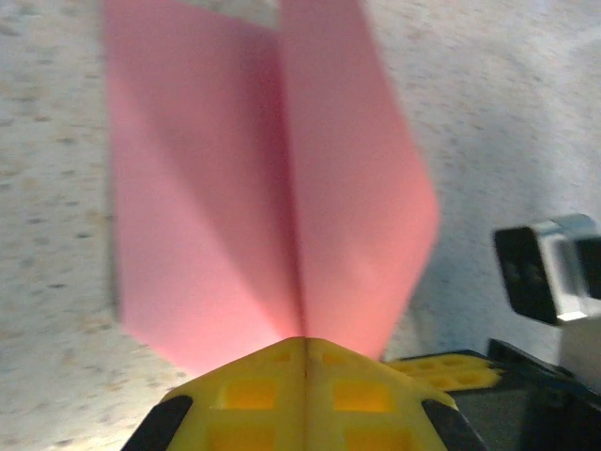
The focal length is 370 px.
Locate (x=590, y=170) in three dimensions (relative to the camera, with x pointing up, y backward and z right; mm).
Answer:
(49, -328, 263)

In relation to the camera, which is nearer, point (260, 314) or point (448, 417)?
point (448, 417)

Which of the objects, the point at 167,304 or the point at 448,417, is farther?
the point at 167,304

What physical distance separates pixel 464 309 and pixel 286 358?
16.9cm

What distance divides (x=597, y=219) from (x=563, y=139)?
102 millimetres

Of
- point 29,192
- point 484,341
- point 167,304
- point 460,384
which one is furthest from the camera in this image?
point 484,341

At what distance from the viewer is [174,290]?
0.119 meters

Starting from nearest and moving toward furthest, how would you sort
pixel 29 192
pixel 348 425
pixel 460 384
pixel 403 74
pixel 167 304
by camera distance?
pixel 348 425 < pixel 29 192 < pixel 167 304 < pixel 460 384 < pixel 403 74

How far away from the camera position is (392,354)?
0.584ft

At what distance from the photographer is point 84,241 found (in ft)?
0.342

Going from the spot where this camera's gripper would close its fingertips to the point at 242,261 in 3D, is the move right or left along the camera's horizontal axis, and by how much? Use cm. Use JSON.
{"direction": "left", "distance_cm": 2.2}

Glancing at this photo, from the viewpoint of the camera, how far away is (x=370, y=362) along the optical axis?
0.077 meters

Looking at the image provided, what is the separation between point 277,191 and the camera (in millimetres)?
141

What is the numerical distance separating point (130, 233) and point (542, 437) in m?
0.156

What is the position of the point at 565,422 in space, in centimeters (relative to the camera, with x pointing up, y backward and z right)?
(-7.0, -12.8, 9.4)

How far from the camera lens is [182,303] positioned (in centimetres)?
12.1

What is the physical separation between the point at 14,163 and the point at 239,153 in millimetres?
66

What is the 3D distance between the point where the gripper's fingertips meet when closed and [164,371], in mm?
53

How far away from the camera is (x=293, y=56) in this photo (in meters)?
0.142

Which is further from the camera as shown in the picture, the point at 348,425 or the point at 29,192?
the point at 29,192

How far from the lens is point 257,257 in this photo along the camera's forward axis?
0.136 meters

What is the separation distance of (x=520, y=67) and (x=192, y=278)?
26.4 cm

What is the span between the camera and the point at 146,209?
11.4 centimetres

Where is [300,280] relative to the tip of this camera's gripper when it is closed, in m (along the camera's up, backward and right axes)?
(0.012, -0.053, -0.001)

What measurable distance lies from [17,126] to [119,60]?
34 mm

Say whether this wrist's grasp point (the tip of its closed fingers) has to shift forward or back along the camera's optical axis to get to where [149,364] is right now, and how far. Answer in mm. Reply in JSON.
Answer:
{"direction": "forward", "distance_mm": 22}

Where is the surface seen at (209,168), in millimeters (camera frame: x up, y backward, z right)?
(19, -126, -31)
